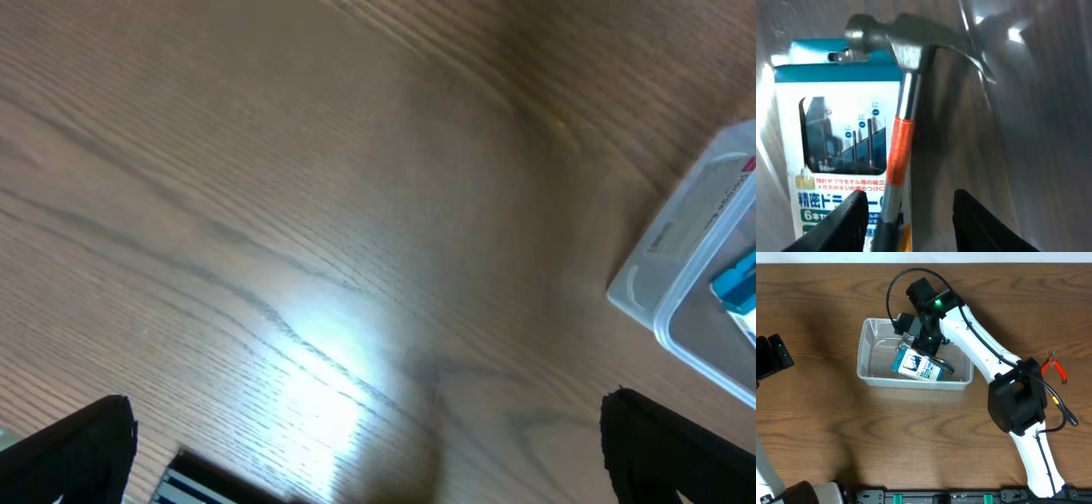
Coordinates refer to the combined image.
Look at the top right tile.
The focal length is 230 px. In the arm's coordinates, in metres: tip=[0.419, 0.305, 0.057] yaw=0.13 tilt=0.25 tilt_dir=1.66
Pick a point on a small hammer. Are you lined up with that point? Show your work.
Small hammer: pixel (903, 133)
Spot straight below the gripper: (905, 182)
Offset right in the image ~ -0.002 m
Offset up in the image ~ 0.026 m
Image right, in the arm's axes = (cos(yaw), sin(yaw)) = (cos(0.13), sin(0.13)) = (0.992, 0.130)
Image up, in the arm's axes = (-sin(yaw), cos(yaw)) = (-0.130, 0.992)
Move = offset right * image right + offset up * image up = -0.002 * (0.992, 0.130) + 0.026 * (-0.130, 0.992) = (-0.005, 0.026) m
Target = tip + move = (0.419, 0.305) + (-0.005, 0.026) = (0.414, 0.331) m
Distance to move = sqrt((-0.005)**2 + 0.026**2) = 0.026 m
Lined up (within 0.02 m)? 0.026 >= 0.02, so no
